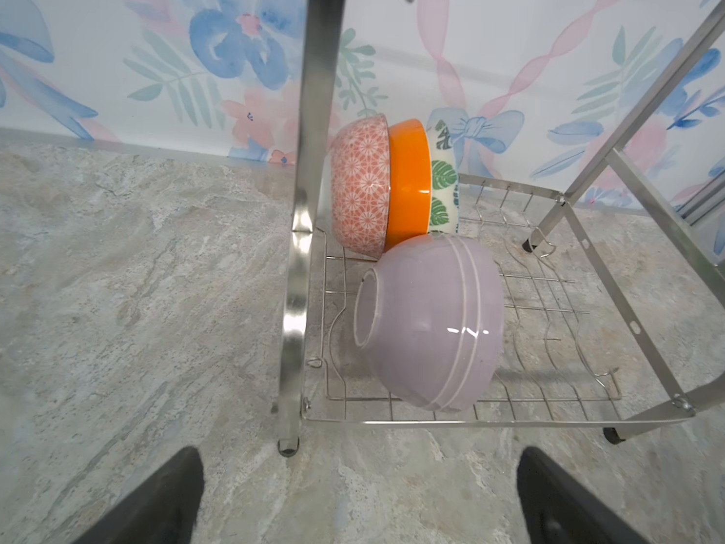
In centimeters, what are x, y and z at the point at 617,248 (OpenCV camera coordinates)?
(39.9, -3.5, 51.0)

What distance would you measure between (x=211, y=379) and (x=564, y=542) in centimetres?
25.9

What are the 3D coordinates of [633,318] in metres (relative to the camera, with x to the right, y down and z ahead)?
(0.249, 0.040, 0.300)

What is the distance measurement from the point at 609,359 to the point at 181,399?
44.0 centimetres

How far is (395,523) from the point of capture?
23.9 centimetres

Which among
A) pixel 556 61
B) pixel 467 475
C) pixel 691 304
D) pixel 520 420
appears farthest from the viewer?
pixel 691 304

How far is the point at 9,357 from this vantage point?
0.247m

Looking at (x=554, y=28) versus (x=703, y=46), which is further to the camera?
(x=554, y=28)

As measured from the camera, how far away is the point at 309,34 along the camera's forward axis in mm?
104

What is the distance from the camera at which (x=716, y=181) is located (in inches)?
23.31

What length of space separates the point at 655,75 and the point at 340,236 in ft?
1.653

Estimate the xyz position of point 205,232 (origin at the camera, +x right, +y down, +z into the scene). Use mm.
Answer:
(-168, -39, 352)

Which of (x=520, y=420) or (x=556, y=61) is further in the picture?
(x=556, y=61)

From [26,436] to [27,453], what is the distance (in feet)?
0.036

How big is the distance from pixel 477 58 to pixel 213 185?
1.156ft

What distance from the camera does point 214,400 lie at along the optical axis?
260 millimetres

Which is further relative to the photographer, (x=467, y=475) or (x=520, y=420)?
(x=520, y=420)

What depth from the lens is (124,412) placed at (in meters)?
0.242

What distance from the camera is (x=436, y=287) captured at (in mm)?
184

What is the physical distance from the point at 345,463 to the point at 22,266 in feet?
1.053

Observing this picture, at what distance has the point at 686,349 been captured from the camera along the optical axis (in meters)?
0.413

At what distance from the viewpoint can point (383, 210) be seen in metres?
0.247

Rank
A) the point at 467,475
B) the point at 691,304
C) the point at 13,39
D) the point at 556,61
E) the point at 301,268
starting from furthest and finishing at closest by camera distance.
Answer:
the point at 691,304 → the point at 556,61 → the point at 13,39 → the point at 467,475 → the point at 301,268
